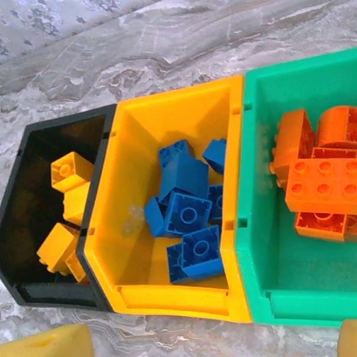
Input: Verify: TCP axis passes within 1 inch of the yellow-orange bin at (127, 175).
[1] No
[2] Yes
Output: 1
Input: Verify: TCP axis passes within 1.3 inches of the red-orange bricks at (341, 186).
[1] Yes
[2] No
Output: 2
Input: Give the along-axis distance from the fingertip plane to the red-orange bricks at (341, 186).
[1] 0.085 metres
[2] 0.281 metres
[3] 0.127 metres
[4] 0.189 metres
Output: 3
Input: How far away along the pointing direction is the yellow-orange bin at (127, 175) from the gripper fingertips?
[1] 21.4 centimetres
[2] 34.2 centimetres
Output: 1
